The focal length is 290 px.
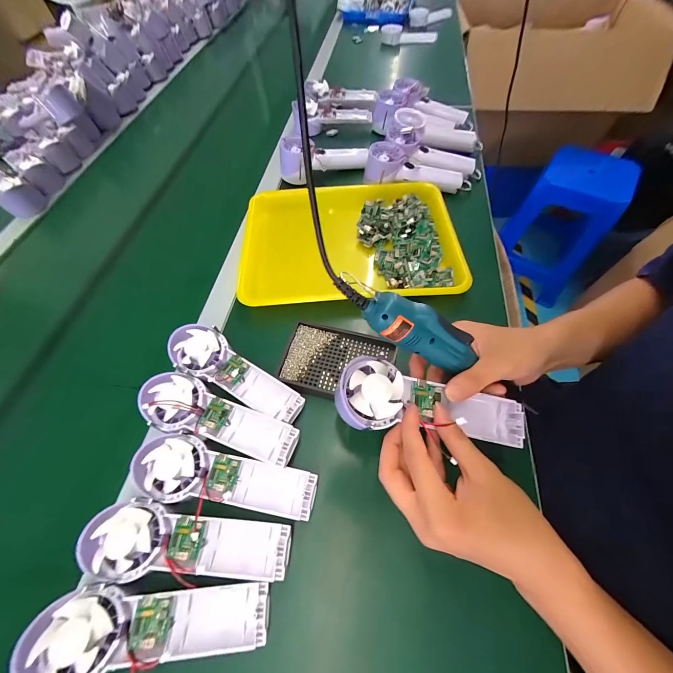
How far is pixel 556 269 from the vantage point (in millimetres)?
1180

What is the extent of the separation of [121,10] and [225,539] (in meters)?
1.221

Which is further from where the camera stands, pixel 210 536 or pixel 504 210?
pixel 504 210

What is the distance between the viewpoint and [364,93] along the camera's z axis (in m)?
0.675

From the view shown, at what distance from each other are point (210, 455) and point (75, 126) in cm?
77.2

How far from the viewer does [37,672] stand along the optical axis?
0.212 meters

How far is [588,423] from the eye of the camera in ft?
1.012

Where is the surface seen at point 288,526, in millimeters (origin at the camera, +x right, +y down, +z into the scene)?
(-46, 181, 273)

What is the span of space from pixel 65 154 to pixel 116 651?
2.633 ft

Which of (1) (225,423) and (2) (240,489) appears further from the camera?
(1) (225,423)

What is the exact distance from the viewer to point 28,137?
0.643 metres

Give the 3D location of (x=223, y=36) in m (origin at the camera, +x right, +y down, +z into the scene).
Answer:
(-0.395, -1.049, 1.009)

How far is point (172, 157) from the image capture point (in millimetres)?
1079

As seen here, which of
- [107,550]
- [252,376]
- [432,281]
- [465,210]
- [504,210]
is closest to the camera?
[107,550]

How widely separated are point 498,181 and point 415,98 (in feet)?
3.401

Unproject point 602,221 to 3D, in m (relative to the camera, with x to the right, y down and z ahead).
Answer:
(0.901, -0.390, 0.976)

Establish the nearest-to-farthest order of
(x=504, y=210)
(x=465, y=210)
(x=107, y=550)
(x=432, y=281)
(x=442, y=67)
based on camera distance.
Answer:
(x=107, y=550), (x=432, y=281), (x=465, y=210), (x=442, y=67), (x=504, y=210)

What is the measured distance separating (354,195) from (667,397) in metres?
0.486

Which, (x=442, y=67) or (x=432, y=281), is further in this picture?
(x=442, y=67)

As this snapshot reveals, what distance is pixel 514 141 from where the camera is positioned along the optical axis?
1.194 meters

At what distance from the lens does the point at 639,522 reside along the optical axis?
0.857ft

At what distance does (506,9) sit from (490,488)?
1.831 meters

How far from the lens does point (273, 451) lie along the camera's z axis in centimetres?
29.6
